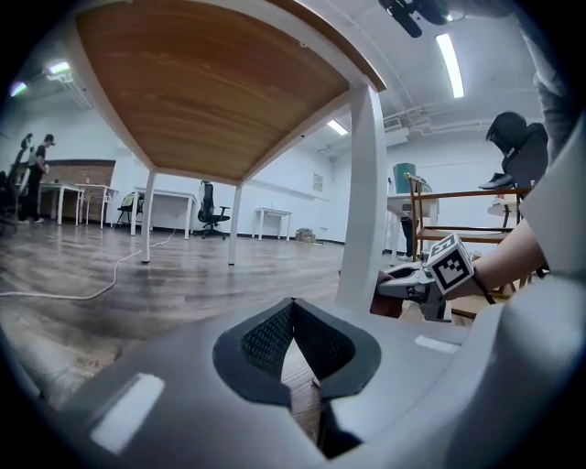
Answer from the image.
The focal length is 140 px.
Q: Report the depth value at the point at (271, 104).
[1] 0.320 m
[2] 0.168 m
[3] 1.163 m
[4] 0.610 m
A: [1] 0.320 m
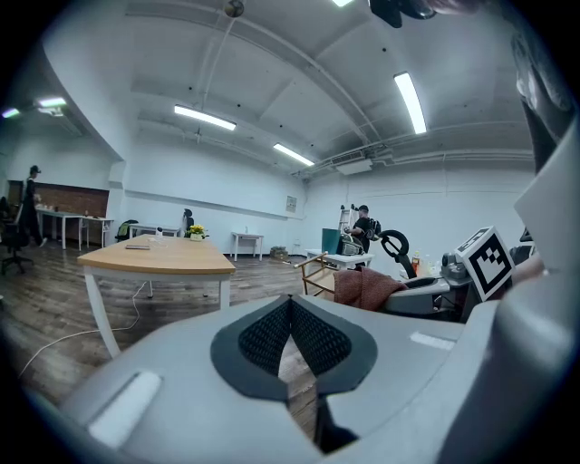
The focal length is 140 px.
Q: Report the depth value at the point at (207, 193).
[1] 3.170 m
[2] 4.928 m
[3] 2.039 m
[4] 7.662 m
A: [1] 3.170 m
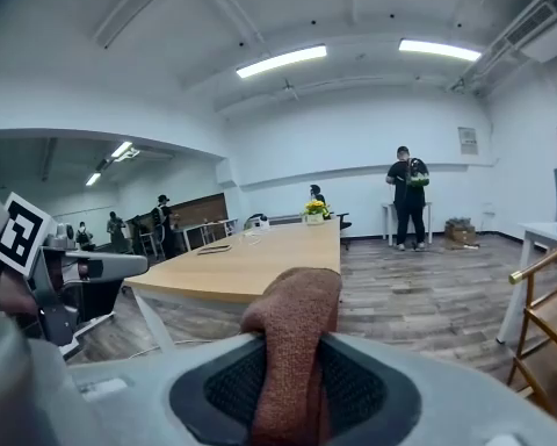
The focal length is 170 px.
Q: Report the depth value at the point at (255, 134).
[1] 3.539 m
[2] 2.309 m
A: [1] 3.539 m
